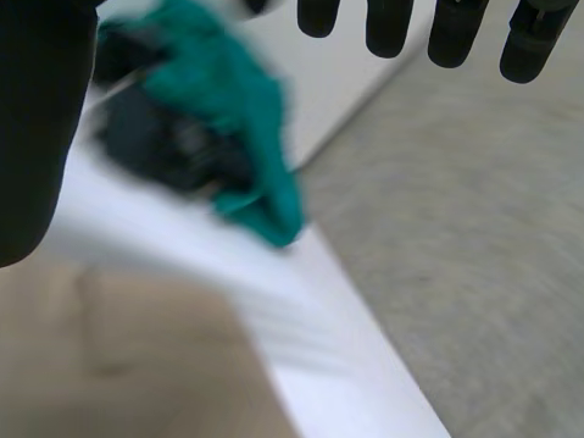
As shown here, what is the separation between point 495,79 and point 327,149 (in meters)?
0.330

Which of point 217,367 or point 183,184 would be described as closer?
point 217,367

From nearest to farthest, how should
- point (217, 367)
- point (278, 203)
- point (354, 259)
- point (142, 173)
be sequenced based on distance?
point (217, 367)
point (142, 173)
point (278, 203)
point (354, 259)

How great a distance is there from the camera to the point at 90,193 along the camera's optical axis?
0.433m

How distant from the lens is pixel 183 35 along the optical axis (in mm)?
578

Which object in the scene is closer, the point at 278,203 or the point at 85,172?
the point at 85,172

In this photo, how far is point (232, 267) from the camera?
517 mm

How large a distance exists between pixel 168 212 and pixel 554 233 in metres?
0.490

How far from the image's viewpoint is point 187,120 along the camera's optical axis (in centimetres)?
54.7

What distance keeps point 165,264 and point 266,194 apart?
0.741ft

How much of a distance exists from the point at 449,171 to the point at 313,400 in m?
0.465

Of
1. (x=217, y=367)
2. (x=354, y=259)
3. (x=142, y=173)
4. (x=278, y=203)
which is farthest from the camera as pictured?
(x=354, y=259)

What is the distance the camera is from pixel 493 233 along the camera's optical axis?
26.72 inches

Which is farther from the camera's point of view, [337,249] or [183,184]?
[337,249]

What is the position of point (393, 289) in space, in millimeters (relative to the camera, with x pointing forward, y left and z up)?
(753, -160, -111)

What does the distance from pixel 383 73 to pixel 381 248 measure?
33.9cm

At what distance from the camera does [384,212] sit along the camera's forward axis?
81.4 cm

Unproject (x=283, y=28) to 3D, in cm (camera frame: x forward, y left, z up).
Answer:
(77.9, 1.3, 30.6)

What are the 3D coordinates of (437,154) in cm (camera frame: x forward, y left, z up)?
(78.6, -23.8, 10.6)

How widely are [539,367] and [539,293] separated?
94 mm

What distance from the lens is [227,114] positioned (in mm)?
584

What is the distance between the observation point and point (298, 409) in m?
0.406

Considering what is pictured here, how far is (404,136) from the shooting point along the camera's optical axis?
843mm
